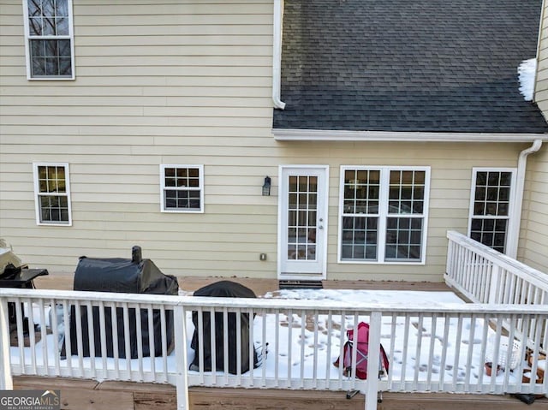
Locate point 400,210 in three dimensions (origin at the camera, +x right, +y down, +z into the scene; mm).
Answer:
(1843, 87, 5543)

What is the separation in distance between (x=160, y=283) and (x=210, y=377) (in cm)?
92

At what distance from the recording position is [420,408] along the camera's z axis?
280cm

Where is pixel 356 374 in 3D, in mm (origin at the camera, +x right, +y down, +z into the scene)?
(648, 1329, 2979)

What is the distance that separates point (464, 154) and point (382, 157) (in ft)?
3.82

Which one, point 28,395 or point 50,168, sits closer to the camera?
point 28,395

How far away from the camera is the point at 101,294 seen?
2766 millimetres

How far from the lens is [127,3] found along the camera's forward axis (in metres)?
5.25

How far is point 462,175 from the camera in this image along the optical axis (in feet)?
17.9

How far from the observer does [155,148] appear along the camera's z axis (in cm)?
550

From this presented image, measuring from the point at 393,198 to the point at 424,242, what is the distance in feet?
2.68

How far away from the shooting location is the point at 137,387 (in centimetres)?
289

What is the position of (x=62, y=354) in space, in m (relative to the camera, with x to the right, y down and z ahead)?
(-1.72, 1.22, 3.10)

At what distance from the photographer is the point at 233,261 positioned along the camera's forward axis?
569 cm

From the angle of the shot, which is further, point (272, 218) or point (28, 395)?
point (272, 218)

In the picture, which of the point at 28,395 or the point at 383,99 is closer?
the point at 28,395

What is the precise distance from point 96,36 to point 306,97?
121 inches

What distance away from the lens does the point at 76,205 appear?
571 cm

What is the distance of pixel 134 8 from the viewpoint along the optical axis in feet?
17.2

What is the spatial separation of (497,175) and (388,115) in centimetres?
182

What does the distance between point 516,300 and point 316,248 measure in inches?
103
